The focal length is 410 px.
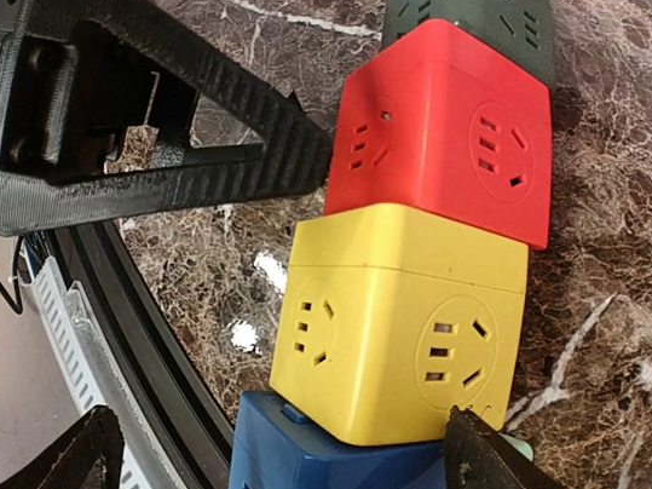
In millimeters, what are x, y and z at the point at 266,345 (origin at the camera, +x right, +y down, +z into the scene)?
(-30, 53, 210)

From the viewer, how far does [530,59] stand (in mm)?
125

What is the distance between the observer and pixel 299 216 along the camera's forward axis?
0.214 meters

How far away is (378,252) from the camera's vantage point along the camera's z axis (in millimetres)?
98

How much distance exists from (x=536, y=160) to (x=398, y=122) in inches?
1.96

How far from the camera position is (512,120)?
117mm

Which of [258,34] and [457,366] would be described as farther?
[258,34]

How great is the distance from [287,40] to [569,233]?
0.641ft

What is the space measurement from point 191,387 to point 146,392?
0.136ft

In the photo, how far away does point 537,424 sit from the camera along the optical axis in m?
0.149

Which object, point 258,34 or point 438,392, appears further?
point 258,34

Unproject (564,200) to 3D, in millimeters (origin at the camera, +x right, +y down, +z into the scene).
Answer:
(104, -18, 159)

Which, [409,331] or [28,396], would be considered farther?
[28,396]

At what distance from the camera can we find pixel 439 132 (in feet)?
0.341

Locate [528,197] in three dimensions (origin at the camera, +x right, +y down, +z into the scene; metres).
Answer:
(0.063, -0.014, 0.119)

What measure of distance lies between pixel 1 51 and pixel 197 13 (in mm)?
266

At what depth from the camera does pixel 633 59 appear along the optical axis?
149 millimetres

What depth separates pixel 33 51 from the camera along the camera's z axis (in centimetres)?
6.7

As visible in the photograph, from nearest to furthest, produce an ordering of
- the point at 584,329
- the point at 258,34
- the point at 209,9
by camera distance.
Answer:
the point at 584,329, the point at 258,34, the point at 209,9

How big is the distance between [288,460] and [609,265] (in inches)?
5.71

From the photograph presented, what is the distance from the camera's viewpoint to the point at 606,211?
150mm

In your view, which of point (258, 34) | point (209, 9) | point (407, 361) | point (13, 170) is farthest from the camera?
point (209, 9)

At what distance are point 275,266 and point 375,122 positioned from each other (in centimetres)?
11.3
